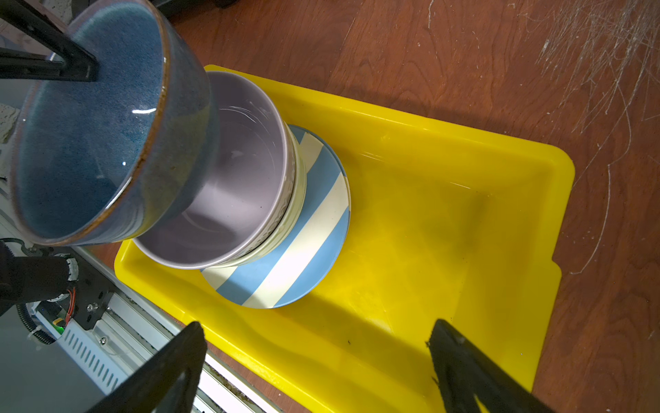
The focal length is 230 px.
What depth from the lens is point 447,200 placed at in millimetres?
268

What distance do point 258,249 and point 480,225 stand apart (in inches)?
9.27

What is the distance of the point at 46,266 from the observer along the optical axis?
0.35 metres

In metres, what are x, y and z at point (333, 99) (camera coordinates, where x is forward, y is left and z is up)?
(0.223, -0.016, 0.092)

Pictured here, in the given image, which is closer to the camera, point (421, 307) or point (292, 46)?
point (421, 307)

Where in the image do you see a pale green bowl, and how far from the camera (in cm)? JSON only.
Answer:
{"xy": [296, 200], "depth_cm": 20.3}

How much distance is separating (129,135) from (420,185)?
296 millimetres

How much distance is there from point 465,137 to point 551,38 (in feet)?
0.74

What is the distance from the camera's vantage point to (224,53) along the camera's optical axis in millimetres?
398

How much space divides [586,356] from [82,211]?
437 mm

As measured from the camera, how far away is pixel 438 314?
250 millimetres

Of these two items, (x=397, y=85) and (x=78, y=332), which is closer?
(x=397, y=85)

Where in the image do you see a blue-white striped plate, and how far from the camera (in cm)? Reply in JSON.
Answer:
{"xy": [286, 264], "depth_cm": 25.8}

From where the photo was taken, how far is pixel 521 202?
19.6 cm

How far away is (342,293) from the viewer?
27.7cm

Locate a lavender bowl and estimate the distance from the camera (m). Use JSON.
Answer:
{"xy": [242, 179], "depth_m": 0.233}

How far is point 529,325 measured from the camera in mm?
156

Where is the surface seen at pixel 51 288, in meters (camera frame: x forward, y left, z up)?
(0.352, 0.405, -0.124)

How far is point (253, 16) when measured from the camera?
39.8cm

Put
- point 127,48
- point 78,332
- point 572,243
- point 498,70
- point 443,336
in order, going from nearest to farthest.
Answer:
point 443,336 → point 127,48 → point 572,243 → point 498,70 → point 78,332
